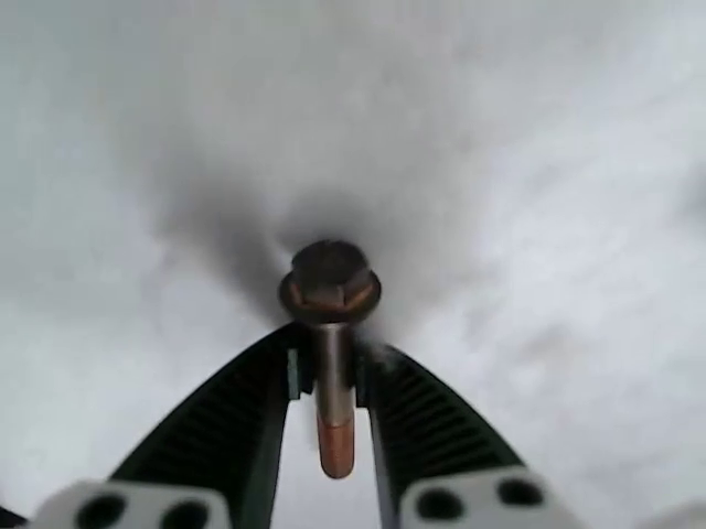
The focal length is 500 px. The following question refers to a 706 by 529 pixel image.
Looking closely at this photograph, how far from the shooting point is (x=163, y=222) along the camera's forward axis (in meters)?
0.12

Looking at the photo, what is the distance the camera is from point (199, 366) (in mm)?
146

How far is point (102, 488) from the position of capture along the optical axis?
0.07 m

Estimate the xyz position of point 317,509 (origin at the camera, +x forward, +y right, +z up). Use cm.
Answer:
(18.7, -1.3, -9.2)

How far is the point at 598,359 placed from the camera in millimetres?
131

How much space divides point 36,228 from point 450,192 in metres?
0.10

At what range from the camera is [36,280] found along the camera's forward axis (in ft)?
0.44

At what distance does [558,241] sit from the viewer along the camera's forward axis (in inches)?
4.52

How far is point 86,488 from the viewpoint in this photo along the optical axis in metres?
0.07

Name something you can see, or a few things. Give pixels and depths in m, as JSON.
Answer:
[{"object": "bolt", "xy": [329, 284], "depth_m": 0.114}]

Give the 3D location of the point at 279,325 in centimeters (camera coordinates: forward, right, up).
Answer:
(13.6, -2.0, -1.7)

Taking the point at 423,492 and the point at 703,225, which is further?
the point at 703,225

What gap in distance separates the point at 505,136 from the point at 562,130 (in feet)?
0.04

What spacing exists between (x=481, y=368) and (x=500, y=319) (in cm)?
1.8

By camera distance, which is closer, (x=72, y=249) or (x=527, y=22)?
(x=527, y=22)

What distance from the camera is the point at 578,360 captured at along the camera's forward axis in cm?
13.2

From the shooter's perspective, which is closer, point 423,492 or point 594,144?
point 423,492

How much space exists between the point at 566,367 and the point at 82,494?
0.11 meters
